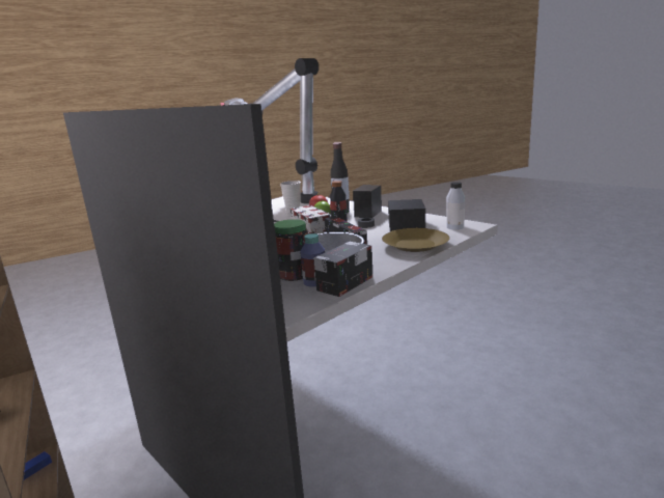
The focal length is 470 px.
Judging from the image, how far is the bottle at pixel (338,201) from the box at pixel (407,214)? (in meters) A rough figure will do. Digits only.
0.2

Judging from the image, how far is pixel (388,236) from pixel (376,204)? (in meters) A rough figure will do. Digits only.
0.3

Judging from the image, how far is pixel (357,228) from pixel (234,362)? (in meters) A rough figure will do. Digits only.
0.5

Judging from the image, how far is pixel (453,197) from pixel (462,306)? (in meters) A rough figure will do. Digits only.
1.4

As seen in the photo, which lies farther from the camera: pixel (376,204) or pixel (453,197)?
pixel (376,204)

Is pixel (312,185) nearer to the camera than the bottle at pixel (338,201), or the other way round?
bottle at pixel (338,201)

